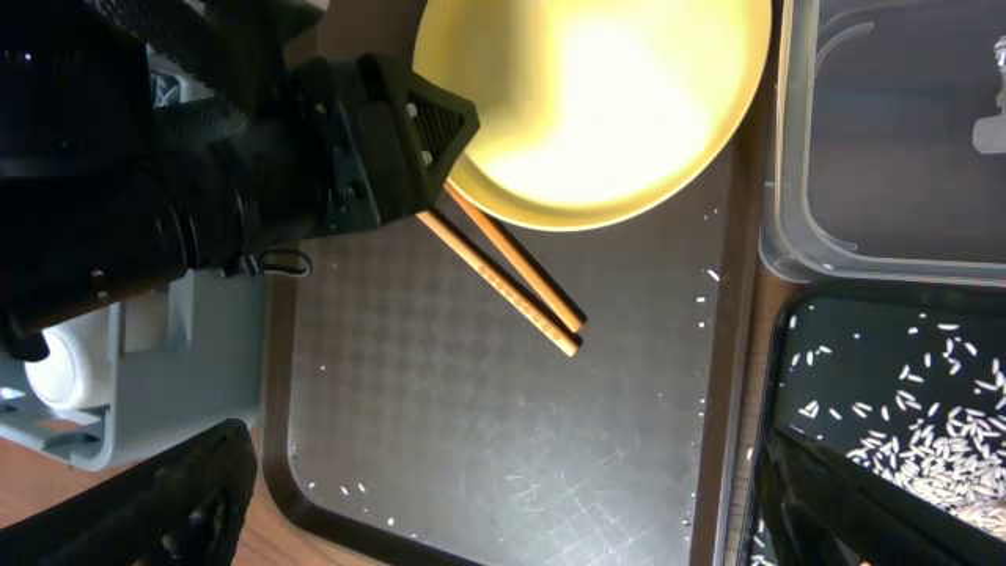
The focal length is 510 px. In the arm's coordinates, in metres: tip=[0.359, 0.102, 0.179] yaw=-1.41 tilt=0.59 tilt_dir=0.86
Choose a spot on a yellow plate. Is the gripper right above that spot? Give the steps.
Yellow plate: pixel (609, 84)
Going straight down, the gripper lands at: (640, 352)
Gap right in the image ≈ -0.017 m
Gap up in the image ≈ 0.141 m
Image right, in the arm's axes = (cos(yaw), sin(yaw)) = (cos(-1.41), sin(-1.41)) = (0.160, -0.987)
Image up, in the arm's axes = (-sin(yaw), cos(yaw)) = (0.987, 0.160)
Move = gap right * image right + gap up * image up = -0.017 * (0.160, -0.987) + 0.141 * (0.987, 0.160) = (0.136, 0.039) m
Goal = tip + move = (0.359, 0.102) + (0.136, 0.039) = (0.495, 0.141) m
Length of the move = sqrt(0.136^2 + 0.039^2) = 0.141 m
Lined up (within 0.02 m)? 0.141 >= 0.02, so no
